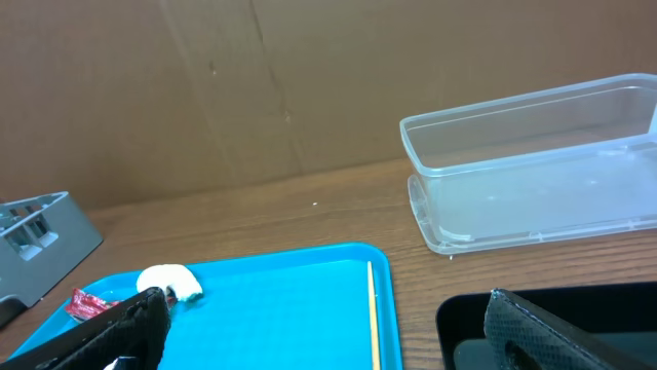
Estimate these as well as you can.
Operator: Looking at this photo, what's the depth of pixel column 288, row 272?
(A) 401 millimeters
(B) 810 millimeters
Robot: (A)
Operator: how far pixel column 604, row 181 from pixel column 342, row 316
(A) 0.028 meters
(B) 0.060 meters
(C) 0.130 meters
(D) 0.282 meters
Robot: (D)
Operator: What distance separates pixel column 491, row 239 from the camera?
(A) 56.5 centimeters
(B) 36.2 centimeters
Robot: (B)
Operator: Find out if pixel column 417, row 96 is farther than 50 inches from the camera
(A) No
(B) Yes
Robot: (A)
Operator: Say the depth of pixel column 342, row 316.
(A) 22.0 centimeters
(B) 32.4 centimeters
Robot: (B)
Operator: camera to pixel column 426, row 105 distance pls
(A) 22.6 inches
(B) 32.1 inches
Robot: (A)
